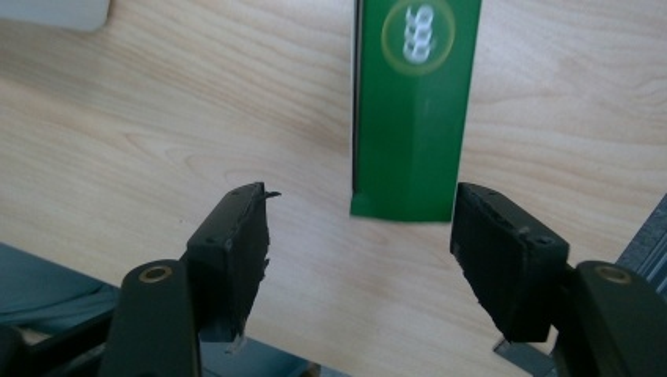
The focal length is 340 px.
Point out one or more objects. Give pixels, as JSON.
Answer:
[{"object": "box", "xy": [412, 110]}]

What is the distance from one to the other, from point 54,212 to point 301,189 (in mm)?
197

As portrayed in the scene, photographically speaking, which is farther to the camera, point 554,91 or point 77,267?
point 77,267

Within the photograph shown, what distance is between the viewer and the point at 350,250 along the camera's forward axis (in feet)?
0.82

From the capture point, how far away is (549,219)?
0.757 feet

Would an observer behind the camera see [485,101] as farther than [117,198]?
No

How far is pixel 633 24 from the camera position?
0.20 m

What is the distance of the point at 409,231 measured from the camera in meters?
0.24

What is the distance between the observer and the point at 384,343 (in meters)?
0.27

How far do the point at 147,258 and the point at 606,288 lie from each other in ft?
0.94

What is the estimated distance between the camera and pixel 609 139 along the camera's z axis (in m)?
0.21

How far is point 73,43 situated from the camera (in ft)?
0.74

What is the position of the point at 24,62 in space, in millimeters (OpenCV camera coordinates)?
(-211, -86, 232)

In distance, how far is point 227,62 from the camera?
22.1cm

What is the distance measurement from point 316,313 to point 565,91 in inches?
9.02

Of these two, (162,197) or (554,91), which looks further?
(162,197)

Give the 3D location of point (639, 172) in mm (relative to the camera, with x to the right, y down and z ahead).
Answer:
(196, -10, 217)

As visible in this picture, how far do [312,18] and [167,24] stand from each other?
94 mm
